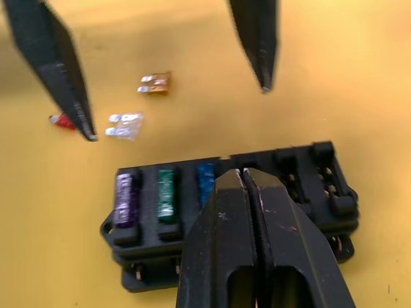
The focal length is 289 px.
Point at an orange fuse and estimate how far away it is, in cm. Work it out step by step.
Pixel: (155, 82)
Endpoints: (140, 83), (169, 83)
Apparent size = 169 - 140 = 29 px
Actual size: about 1.8 cm
Depth = focal length * actual size / apparent size = 289 * 1.8 / 29 = 17.9 cm
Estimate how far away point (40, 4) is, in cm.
9.8
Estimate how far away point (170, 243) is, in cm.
10.3
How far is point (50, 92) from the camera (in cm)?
9.9
